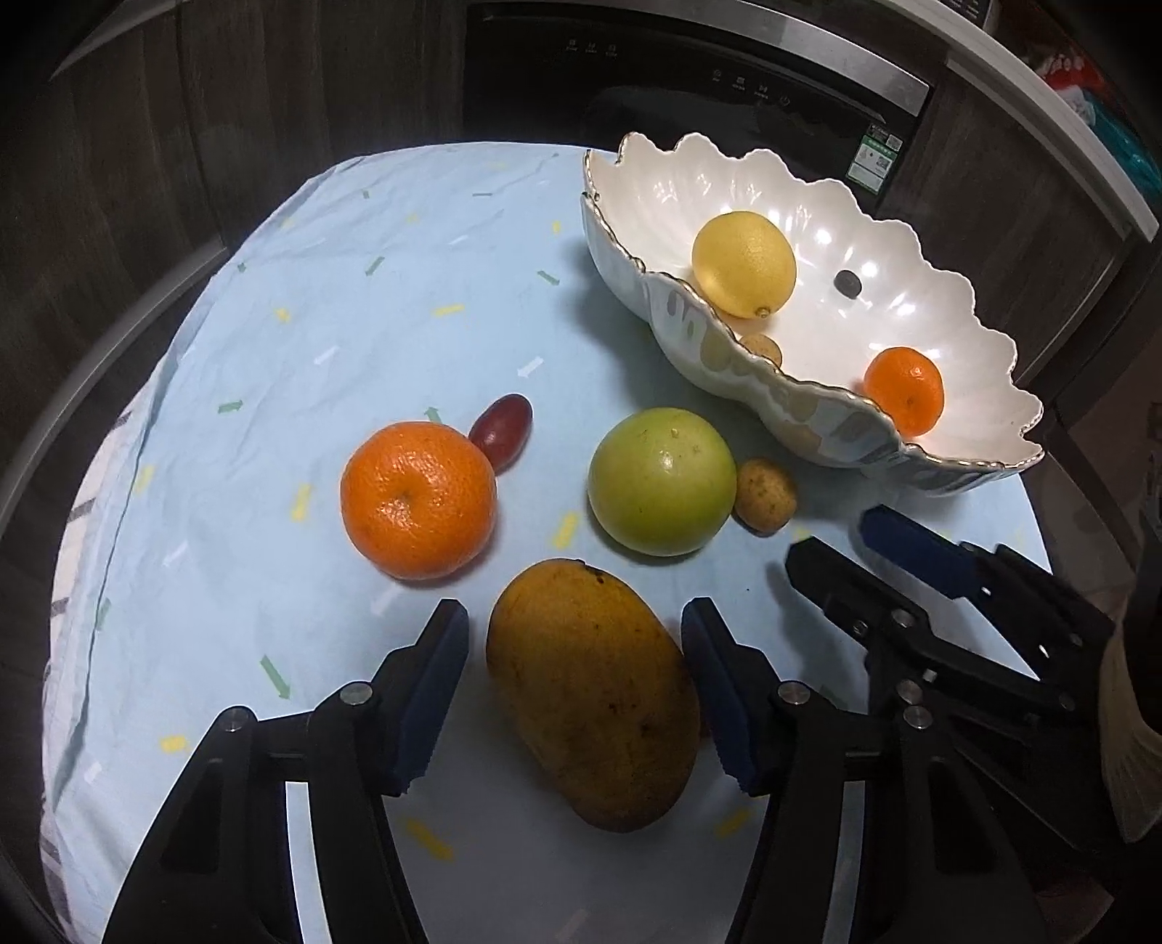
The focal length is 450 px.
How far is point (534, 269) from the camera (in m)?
0.219
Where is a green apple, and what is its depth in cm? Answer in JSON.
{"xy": [663, 480], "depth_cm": 12.2}
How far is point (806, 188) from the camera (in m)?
0.242
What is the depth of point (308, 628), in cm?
11.9
